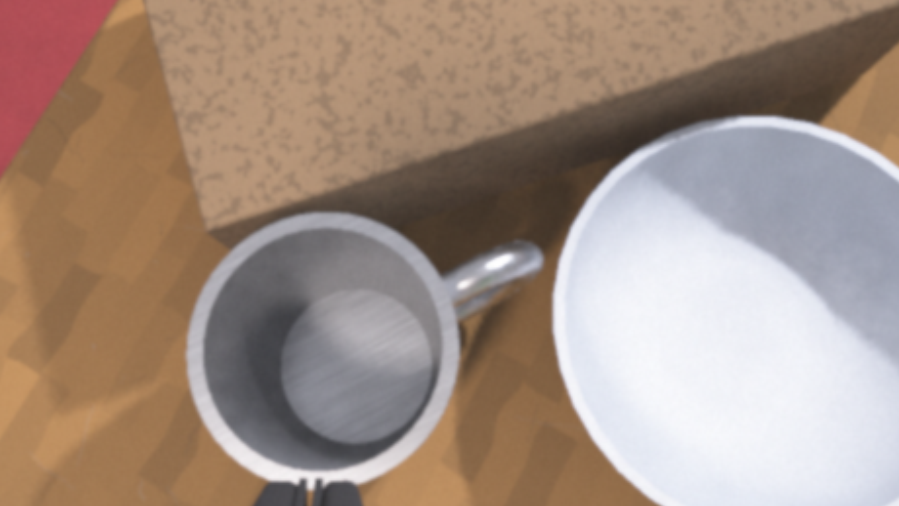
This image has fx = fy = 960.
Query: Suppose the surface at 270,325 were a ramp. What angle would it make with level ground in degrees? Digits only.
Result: 83
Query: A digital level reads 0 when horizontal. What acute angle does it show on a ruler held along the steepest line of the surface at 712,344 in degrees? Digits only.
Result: 0
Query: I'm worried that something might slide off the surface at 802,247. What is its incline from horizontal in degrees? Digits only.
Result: 35
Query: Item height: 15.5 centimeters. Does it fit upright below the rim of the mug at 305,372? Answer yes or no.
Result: No.
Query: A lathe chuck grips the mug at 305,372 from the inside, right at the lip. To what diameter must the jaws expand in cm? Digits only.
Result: 6.2
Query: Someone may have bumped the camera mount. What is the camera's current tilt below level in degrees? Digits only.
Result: 80
